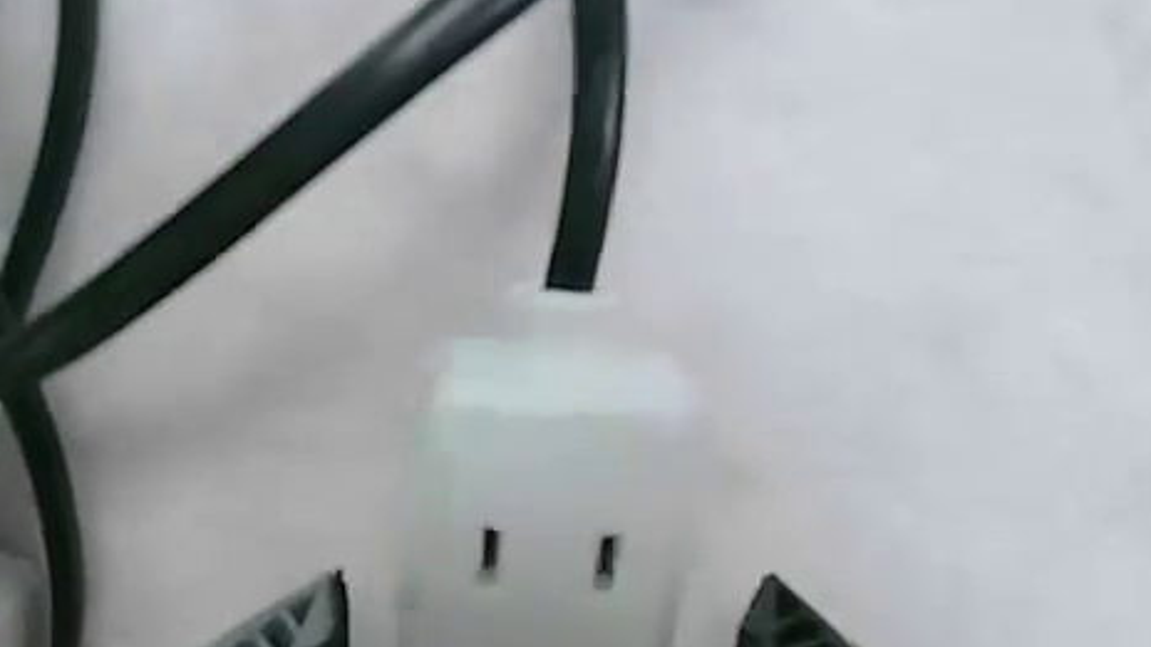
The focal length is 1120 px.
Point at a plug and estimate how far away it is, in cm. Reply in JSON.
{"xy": [539, 591], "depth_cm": 10.9}
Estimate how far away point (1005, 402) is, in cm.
12.8
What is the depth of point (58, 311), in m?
0.097
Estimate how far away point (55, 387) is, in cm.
13.0
